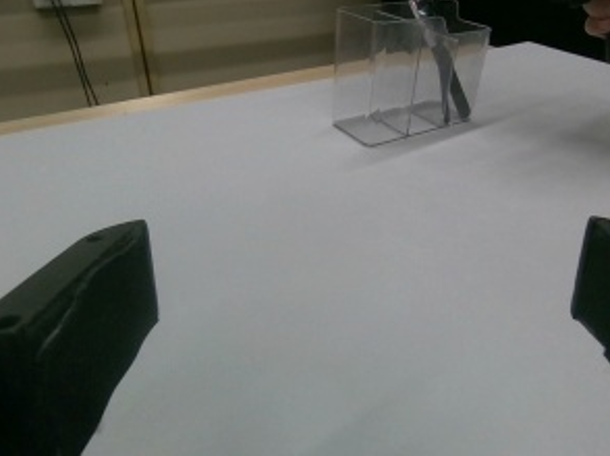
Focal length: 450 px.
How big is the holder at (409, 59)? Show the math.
Physical size ~ 13.1 cm
Opposite edges: (335, 73), (480, 73)
Size in pixels = 480 - 335 = 145 px
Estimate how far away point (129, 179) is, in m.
0.323
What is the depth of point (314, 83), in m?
0.501
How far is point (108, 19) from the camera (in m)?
1.311
